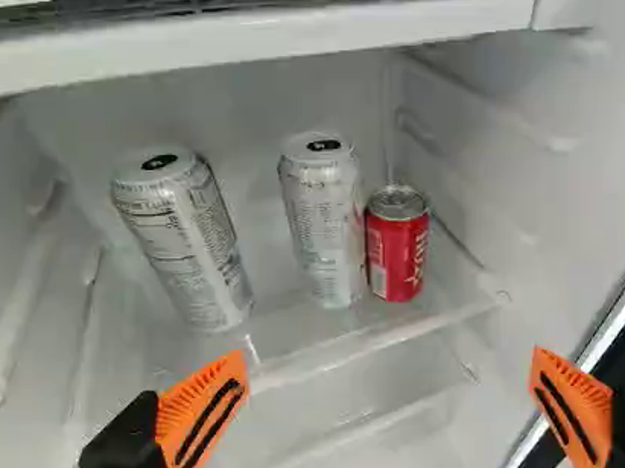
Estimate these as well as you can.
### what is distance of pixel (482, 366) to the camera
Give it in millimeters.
Estimated at 408 millimeters.

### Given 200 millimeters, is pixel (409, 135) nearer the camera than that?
no

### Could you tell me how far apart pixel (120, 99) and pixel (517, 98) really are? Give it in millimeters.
It comes to 373 millimeters.

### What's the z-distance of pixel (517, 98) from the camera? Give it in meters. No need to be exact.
Roughly 0.27 meters.

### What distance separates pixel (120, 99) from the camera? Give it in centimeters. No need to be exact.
42 centimeters from the camera.

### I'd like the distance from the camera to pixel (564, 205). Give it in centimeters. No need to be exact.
Close to 24 centimeters.

